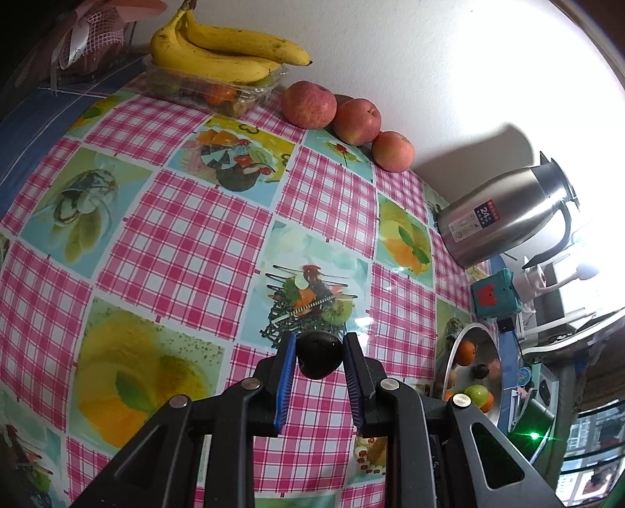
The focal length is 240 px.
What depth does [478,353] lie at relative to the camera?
1.097 ft

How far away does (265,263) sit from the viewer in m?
0.208

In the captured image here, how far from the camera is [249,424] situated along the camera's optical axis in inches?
2.45

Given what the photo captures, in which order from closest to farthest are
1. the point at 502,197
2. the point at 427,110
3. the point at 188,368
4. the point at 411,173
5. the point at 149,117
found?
1. the point at 188,368
2. the point at 149,117
3. the point at 502,197
4. the point at 427,110
5. the point at 411,173

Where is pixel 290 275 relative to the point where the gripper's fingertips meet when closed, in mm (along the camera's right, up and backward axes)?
(-23, 34, -86)

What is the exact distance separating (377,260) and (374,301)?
5.3 centimetres

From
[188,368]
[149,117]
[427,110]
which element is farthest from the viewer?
[427,110]

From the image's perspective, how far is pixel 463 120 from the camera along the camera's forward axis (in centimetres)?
30.3

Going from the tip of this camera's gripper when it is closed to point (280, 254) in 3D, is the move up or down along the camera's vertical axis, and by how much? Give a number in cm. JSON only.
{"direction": "up", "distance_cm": 5.3}

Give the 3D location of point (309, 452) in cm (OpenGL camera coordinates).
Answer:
(-0.6, -15.3, -16.6)

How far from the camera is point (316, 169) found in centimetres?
27.9

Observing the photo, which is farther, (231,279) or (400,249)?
(400,249)

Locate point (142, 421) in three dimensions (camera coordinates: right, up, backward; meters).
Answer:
(-0.125, -0.105, -0.114)

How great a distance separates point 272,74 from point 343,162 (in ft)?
0.544

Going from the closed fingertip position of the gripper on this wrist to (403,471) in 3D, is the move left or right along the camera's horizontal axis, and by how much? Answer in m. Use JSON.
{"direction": "right", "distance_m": 0.021}

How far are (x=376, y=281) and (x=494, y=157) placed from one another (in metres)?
0.389

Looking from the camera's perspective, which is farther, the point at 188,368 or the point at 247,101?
the point at 247,101

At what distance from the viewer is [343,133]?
1.055 ft

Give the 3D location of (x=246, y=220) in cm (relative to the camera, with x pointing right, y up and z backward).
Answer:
(-6.5, 5.0, -21.0)

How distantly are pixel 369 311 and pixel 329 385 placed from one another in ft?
0.292

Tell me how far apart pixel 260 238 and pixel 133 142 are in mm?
183

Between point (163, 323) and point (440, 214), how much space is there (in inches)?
18.24

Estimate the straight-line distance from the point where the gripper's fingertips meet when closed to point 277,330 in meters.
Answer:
0.072

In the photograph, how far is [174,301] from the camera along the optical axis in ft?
0.520

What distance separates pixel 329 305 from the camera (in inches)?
8.88

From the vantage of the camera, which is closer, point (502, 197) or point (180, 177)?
point (180, 177)

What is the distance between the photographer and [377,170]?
355 mm
